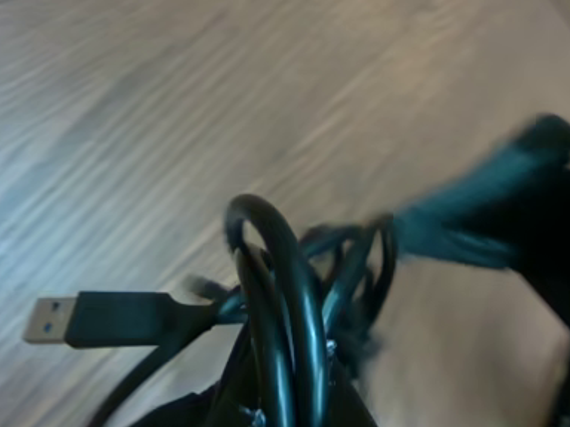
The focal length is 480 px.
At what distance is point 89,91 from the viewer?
0.33 m

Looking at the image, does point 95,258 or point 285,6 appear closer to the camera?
point 95,258

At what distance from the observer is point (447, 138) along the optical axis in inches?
19.64

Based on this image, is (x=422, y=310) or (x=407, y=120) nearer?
(x=422, y=310)

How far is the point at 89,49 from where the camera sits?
33.7 cm

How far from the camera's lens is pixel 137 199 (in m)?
0.33

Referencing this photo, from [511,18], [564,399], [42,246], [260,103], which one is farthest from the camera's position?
[511,18]

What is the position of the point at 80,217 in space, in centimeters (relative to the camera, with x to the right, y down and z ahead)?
(-12.9, 0.2, 30.8)

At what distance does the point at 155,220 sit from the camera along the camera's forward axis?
1.083ft

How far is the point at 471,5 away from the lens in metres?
0.59

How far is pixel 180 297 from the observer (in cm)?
32.4

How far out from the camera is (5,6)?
31.7 cm

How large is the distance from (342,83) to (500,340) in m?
0.29

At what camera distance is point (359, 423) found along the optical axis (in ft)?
0.21

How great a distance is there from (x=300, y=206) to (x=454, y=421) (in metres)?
0.23

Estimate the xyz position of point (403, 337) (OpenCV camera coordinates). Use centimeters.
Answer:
(9.9, 10.4, 40.5)

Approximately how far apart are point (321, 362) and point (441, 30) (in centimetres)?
54.8

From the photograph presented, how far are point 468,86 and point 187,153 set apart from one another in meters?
0.35

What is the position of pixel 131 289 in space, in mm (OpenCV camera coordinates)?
(-98, 49, 312)

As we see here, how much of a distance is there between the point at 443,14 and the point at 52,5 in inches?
16.45

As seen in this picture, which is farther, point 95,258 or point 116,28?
point 116,28

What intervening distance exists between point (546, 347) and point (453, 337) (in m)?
0.14

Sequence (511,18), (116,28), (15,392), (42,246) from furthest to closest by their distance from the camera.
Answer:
(511,18)
(116,28)
(42,246)
(15,392)
